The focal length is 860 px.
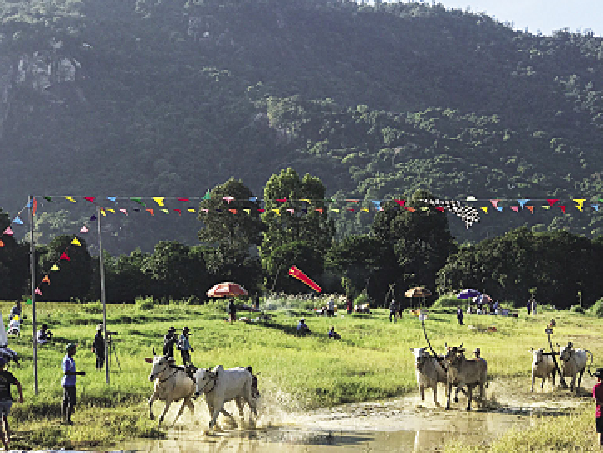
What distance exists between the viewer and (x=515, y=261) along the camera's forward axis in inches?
2978

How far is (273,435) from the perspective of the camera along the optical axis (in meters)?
19.5

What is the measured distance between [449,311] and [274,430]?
136ft

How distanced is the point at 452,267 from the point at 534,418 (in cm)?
5603

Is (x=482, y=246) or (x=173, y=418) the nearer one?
(x=173, y=418)

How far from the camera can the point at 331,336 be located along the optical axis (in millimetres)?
38900

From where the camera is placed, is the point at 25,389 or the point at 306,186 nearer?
the point at 25,389

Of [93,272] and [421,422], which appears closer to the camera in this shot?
[421,422]

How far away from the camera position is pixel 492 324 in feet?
167

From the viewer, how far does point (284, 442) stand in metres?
18.7

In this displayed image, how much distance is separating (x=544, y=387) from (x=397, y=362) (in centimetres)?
609

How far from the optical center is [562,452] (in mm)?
15682

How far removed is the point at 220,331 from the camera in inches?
1501

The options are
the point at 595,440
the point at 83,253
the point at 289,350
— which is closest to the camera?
the point at 595,440

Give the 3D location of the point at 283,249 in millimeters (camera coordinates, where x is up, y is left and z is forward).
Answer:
(-1973, 1514, 73823)

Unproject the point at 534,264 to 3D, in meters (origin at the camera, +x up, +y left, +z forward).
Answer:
(-3.46, -20.83, 76.02)

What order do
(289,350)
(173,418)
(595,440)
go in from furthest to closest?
1. (289,350)
2. (173,418)
3. (595,440)

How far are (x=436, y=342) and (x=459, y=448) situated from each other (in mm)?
23538

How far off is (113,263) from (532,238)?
120ft

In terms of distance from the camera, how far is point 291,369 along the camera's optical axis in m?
27.4

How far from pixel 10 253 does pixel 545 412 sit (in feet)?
185

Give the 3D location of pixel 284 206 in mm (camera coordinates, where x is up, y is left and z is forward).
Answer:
(1730, 1402, 74838)

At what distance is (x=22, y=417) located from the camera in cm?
2084
